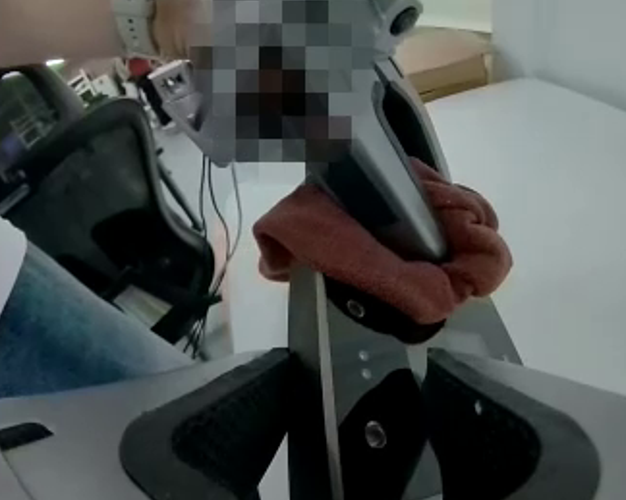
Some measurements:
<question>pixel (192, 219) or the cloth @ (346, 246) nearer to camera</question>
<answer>the cloth @ (346, 246)</answer>
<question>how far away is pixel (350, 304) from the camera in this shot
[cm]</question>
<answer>12.2 cm</answer>
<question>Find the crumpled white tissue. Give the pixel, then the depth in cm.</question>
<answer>can't see any crumpled white tissue</answer>
